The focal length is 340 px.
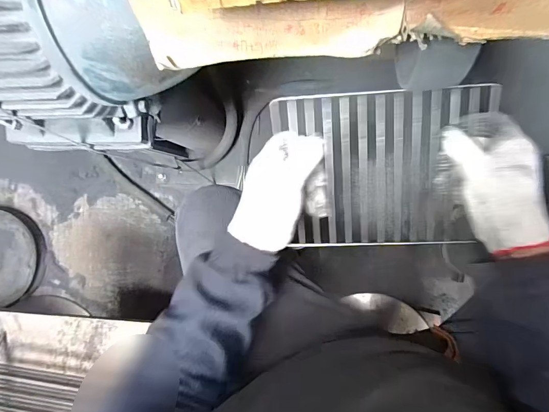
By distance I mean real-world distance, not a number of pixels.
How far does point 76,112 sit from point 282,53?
24.3cm

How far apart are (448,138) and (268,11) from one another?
24.0cm

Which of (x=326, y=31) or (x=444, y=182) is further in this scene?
(x=444, y=182)

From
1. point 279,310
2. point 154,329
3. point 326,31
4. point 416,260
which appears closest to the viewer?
point 326,31

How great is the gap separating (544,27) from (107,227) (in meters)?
1.095

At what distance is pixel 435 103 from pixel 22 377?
0.677m

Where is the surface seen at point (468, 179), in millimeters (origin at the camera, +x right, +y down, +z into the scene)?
(203, -28, 336)

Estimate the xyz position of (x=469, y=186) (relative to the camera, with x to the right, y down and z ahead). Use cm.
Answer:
(20.4, -2.0, 33.6)

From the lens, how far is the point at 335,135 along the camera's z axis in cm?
39.1

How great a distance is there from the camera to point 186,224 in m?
0.504

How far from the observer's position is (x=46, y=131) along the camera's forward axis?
49.8cm

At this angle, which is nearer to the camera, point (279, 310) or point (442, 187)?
point (442, 187)

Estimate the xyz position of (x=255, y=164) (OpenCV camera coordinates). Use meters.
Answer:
(-0.021, -0.050, 0.409)

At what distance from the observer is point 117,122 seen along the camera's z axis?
463 millimetres

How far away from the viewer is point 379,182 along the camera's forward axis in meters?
0.398

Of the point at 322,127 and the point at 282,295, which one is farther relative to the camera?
the point at 282,295

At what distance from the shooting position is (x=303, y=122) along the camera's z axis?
39.7 centimetres

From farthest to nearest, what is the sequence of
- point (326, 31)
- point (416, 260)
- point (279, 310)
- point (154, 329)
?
point (416, 260) > point (279, 310) > point (154, 329) > point (326, 31)

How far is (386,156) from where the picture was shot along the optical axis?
388 millimetres

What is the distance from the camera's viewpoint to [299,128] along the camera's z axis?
400 mm

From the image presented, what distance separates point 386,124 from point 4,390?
2.060ft

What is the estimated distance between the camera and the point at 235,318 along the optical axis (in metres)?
0.361

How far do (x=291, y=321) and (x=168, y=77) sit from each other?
344 millimetres
